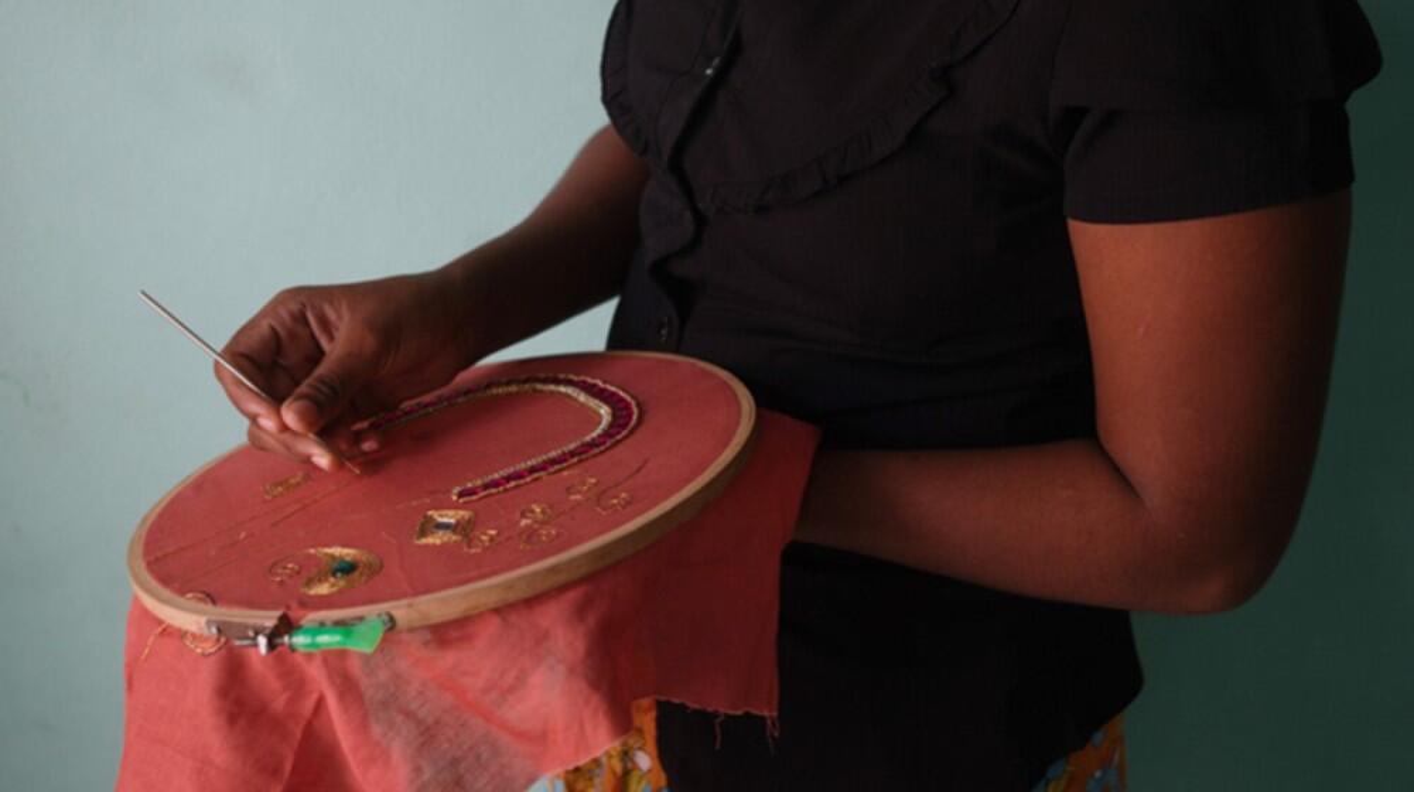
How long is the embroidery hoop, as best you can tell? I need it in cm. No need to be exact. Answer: approx. 24 cm
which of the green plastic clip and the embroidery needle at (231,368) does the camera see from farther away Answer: the embroidery needle
